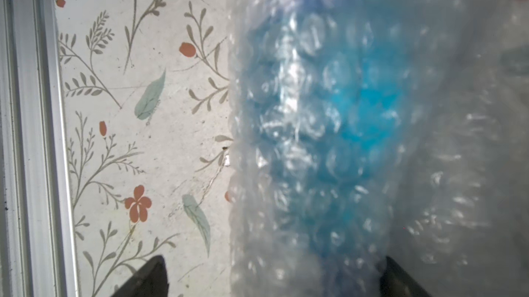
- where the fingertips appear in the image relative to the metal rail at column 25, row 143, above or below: below
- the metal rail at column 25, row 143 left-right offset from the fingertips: 17 cm to the left
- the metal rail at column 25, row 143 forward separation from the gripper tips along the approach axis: 8 cm
